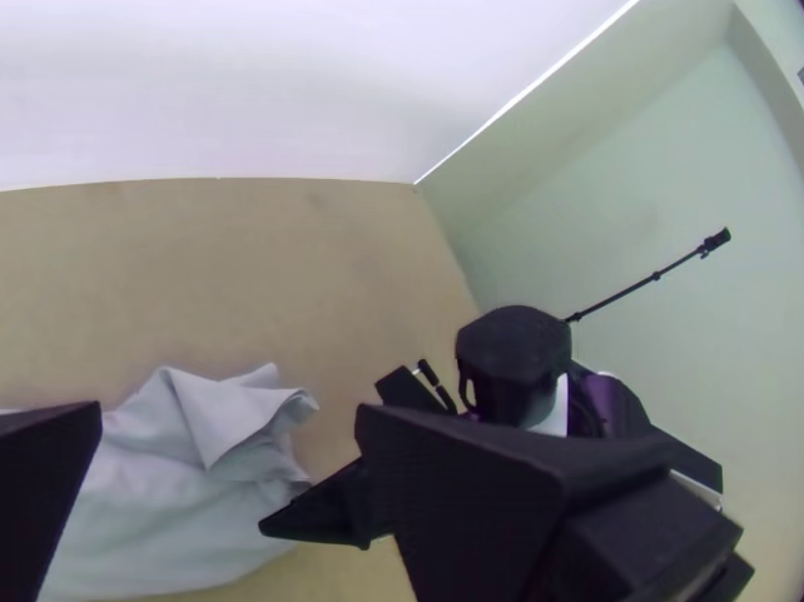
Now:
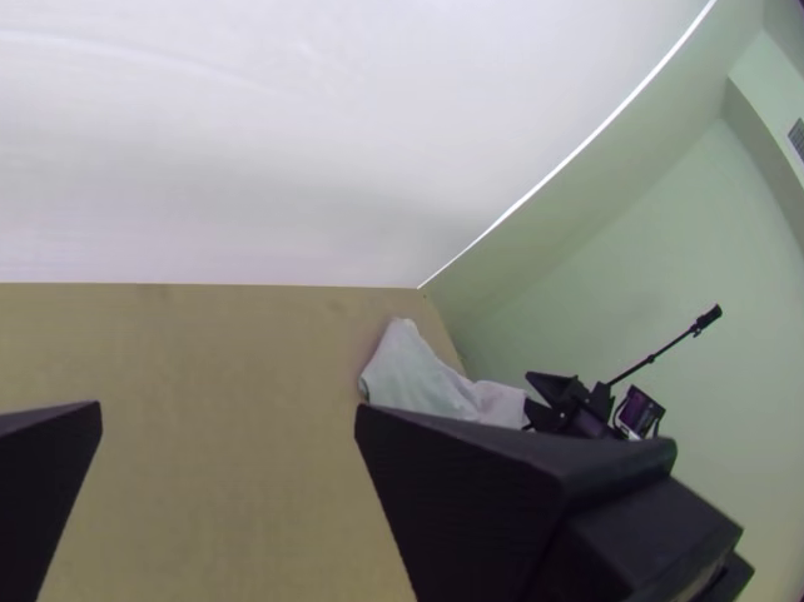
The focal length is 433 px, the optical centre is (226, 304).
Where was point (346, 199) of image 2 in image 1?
[323, 85]
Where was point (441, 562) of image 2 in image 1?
on the gripper
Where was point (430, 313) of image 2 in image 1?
[423, 213]
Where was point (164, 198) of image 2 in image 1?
[115, 92]
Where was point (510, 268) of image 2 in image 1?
[510, 169]
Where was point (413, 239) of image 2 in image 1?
[404, 131]
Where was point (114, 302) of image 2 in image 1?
[62, 206]
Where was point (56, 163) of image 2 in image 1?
out of view
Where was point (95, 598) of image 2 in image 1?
hidden
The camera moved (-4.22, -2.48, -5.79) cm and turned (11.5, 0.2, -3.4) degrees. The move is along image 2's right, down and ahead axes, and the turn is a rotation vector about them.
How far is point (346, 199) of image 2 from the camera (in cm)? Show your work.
In image 1: (323, 85)
Lens distortion: too large to triangulate
Estimated depth ≈ 72.2 cm
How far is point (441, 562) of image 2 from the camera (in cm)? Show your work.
In image 1: it moves with the camera, so can't triangulate
Estimated depth ≈ 6.5 cm
